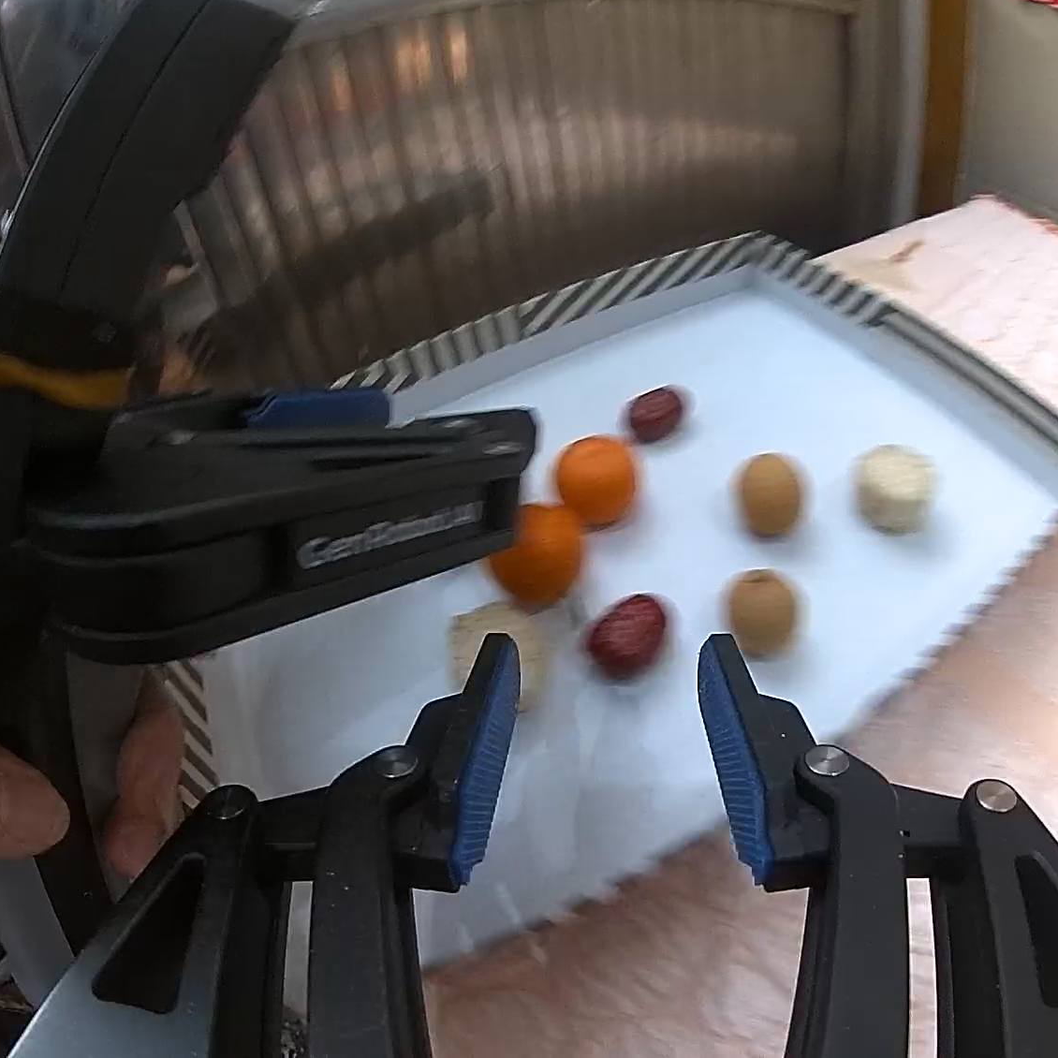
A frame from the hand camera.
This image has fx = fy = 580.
camera range to the brown fruit seen at (763, 603): 15.5 centimetres
grip width for the brown fruit seen at (763, 603): 2.0 centimetres
